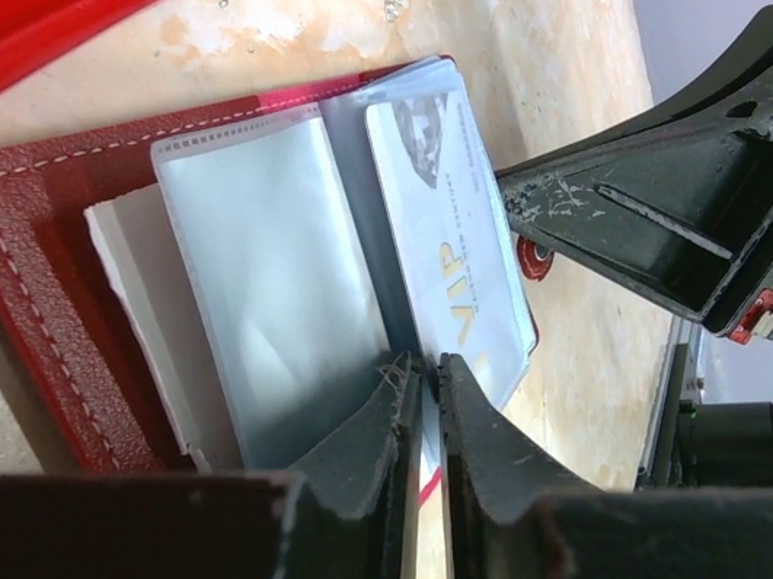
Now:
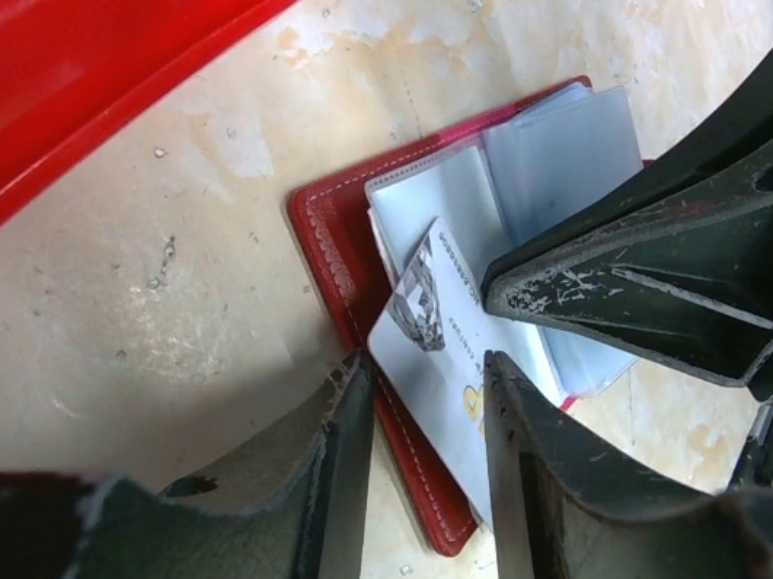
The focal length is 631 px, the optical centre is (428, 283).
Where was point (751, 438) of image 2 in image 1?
[643, 470]
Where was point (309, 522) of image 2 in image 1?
on the gripper
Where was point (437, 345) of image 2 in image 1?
moved
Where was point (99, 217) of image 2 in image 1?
out of view
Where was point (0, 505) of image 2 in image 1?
on the gripper
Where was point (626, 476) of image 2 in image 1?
on the gripper
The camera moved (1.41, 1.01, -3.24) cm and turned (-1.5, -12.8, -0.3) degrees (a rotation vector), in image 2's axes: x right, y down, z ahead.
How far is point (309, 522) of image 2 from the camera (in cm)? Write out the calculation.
Match in image 1: it moves with the camera, so can't triangulate
Depth by eye ≈ 7.1 cm
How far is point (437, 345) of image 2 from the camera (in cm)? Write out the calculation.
Match in image 1: it moved, so can't triangulate
Depth by eye ≈ 16.6 cm
